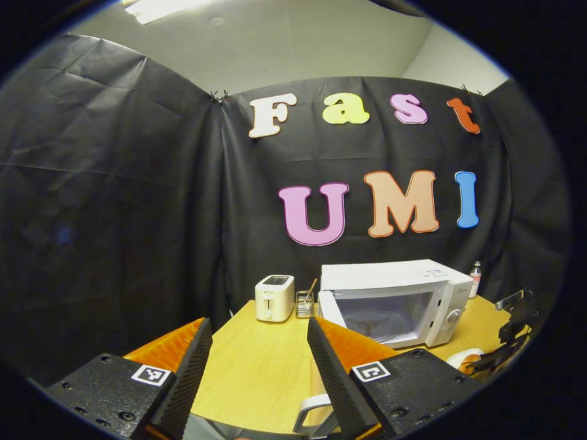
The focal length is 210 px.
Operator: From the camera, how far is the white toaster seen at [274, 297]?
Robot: That's 66.9 cm.
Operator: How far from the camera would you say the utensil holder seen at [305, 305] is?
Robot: It's 73.2 cm away.
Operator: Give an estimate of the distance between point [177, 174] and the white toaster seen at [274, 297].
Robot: Looks like 68.6 cm.
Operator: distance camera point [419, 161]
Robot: 85.0 cm, roughly.
